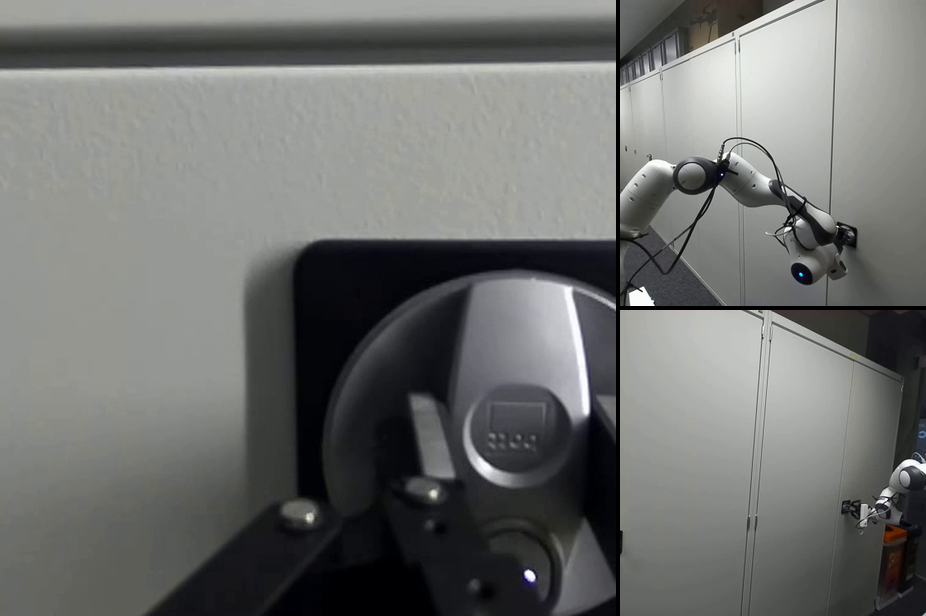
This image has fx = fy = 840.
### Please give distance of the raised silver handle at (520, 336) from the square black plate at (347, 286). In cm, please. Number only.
3.3

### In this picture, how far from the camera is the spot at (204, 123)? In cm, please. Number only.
15.6

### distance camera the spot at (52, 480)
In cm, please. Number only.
17.4

